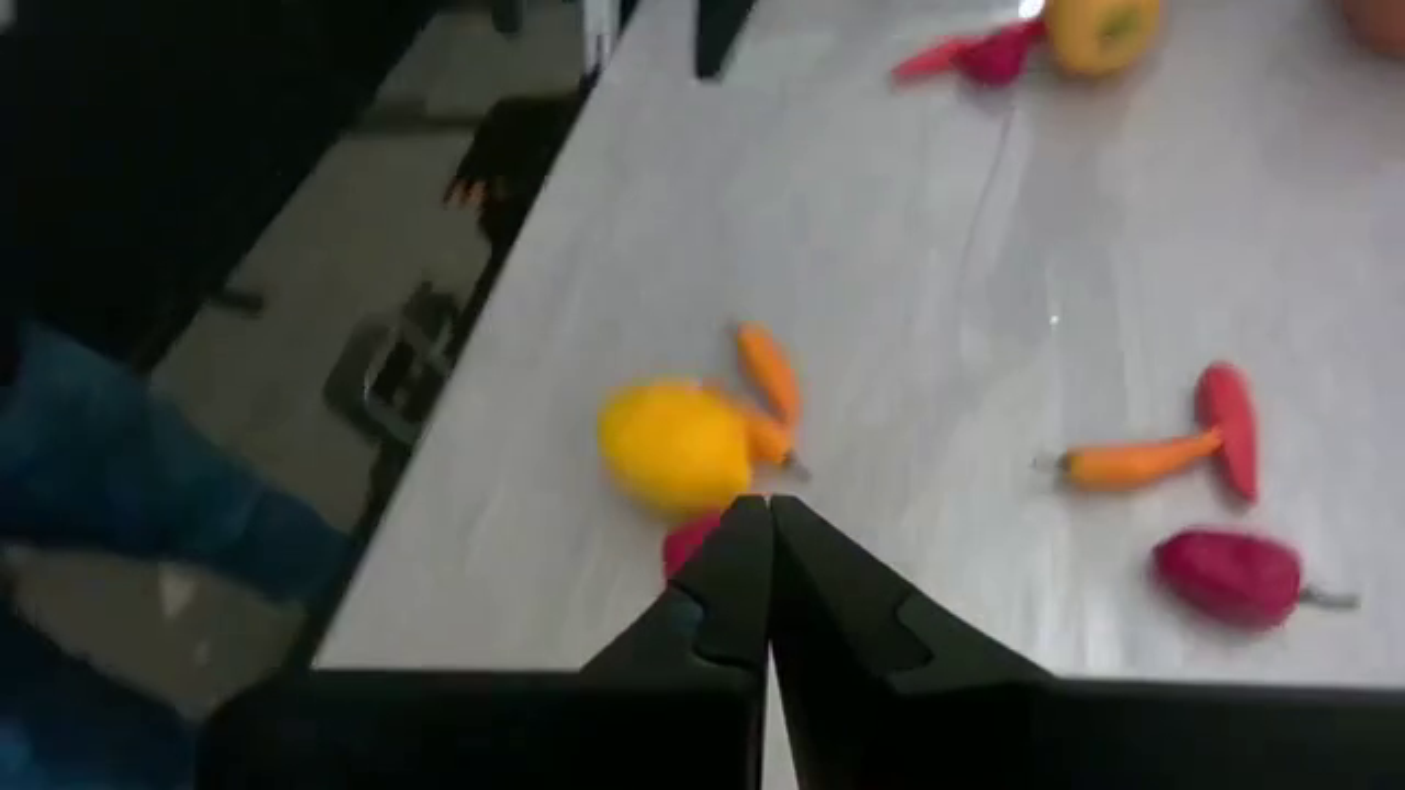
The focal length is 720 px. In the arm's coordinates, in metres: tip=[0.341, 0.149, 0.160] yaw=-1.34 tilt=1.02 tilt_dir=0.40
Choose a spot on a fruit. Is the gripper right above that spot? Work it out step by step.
Fruit: pixel (675, 457)
Going straight down, the gripper lands at: (866, 740)
Gap right in the picture ≈ -0.054 m
Gap up in the picture ≈ 0.091 m
Picture right, in the arm's axes = (cos(yaw), sin(yaw)) = (cos(-1.34), sin(-1.34)) = (0.229, -0.973)
Picture up, in the arm's axes = (-sin(yaw), cos(yaw)) = (0.973, 0.229)
Move = gap right × picture right + gap up × picture up = -0.054 × (0.229, -0.973) + 0.091 × (0.973, 0.229) = (0.076, 0.073) m
Target = tip + move = (0.341, 0.149) + (0.076, 0.073) = (0.417, 0.222) m
Length of the move = √(0.076² + 0.073²) = 0.105 m
Lined up (within 0.02 m)? 0.105 ≥ 0.02, so no
